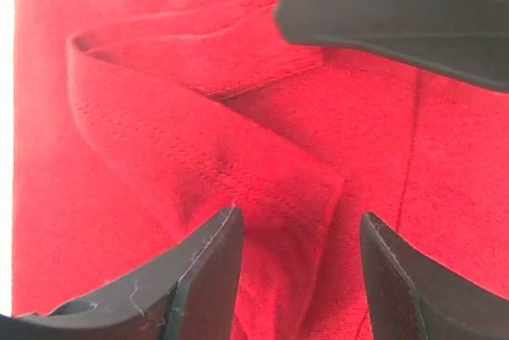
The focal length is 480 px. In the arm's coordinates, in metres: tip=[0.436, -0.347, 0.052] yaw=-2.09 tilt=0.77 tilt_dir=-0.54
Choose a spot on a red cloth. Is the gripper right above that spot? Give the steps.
Red cloth: pixel (172, 111)
Spot straight below the gripper: (297, 210)
Gap right in the image ≈ -0.040 m
Gap up in the image ≈ 0.034 m
Image right, in the arm's axes = (cos(yaw), sin(yaw)) = (cos(-2.09), sin(-2.09)) = (-0.496, -0.868)
Image up, in the arm's axes = (-sin(yaw), cos(yaw)) = (0.868, -0.496)
Move = gap right × image right + gap up × image up = -0.040 × (-0.496, -0.868) + 0.034 × (0.868, -0.496) = (0.049, 0.018) m
New position = tip + move = (0.436, -0.347) + (0.049, 0.018) = (0.485, -0.329) m
Length of the move = √(0.049² + 0.018²) = 0.052 m
Lined up (within 0.02 m)? 0.052 ≥ 0.02, so no
